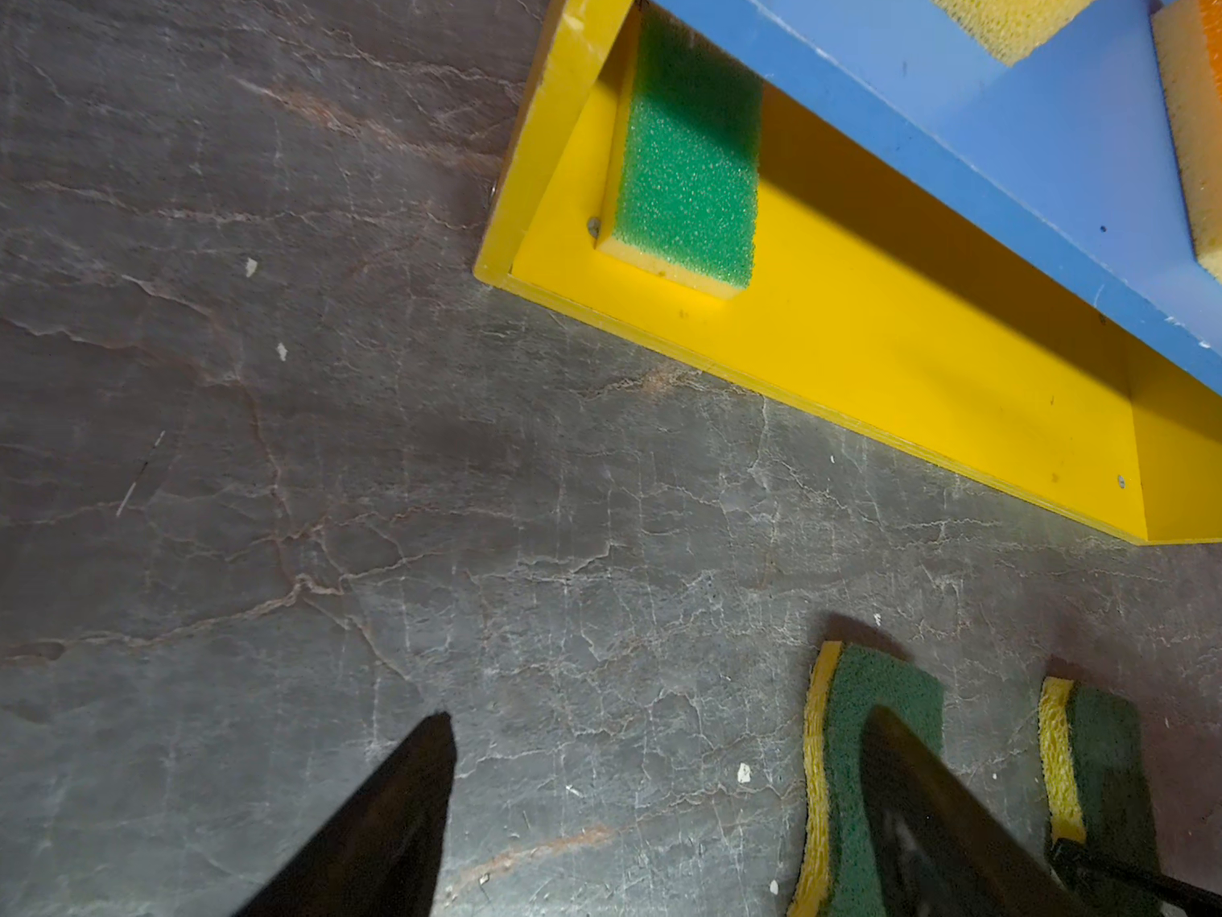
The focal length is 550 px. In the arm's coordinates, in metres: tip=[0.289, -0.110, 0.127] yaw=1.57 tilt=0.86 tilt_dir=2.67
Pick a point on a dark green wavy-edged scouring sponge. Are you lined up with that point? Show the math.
Dark green wavy-edged scouring sponge: at (682, 190)
Where the gripper would land if lowered vertically: (504, 664)
Gap right in the picture ≈ 0.056 m
Gap up in the picture ≈ 0.181 m
Picture right, in the arm's axes = (cos(yaw), sin(yaw)) = (cos(1.57), sin(1.57)) = (0.001, 1.000)
Picture up, in the arm's axes = (-sin(yaw), cos(yaw)) = (-1.000, 0.001)
Move = gap right × picture right + gap up × picture up = 0.056 × (0.001, 1.000) + 0.181 × (-1.000, 0.001) = (-0.181, 0.056) m
Target = tip + move = (0.289, -0.110) + (-0.181, 0.056) = (0.108, -0.054) m
Distance to move = √((-0.181)² + 0.056²) = 0.189 m
Lined up (within 0.02 m)? 0.189 ≥ 0.02, so no
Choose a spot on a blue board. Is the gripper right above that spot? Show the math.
Blue board: at (1036, 143)
Where the gripper would land if lowered vertically: (504, 664)
Gap right in the picture ≈ 0.107 m
Gap up in the picture ≈ 0.137 m
Picture right, in the arm's axes = (cos(yaw), sin(yaw)) = (cos(1.57), sin(1.57)) = (0.001, 1.000)
Picture up, in the arm's axes = (-sin(yaw), cos(yaw)) = (-1.000, 0.001)
Move = gap right × picture right + gap up × picture up = 0.107 × (0.001, 1.000) + 0.137 × (-1.000, 0.001) = (-0.137, 0.107) m
Target = tip + move = (0.289, -0.110) + (-0.137, 0.107) = (0.152, -0.003) m
Distance to move = √((-0.137)² + 0.107²) = 0.174 m
Lined up (within 0.02 m)? 0.174 ≥ 0.02, so no
